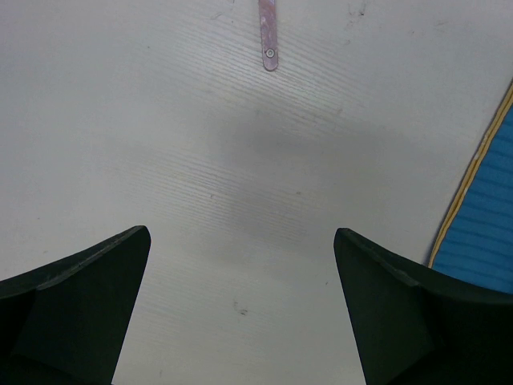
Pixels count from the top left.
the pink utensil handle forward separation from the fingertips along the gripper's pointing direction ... 6.4 inches
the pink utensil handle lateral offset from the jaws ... 0.7 inches right
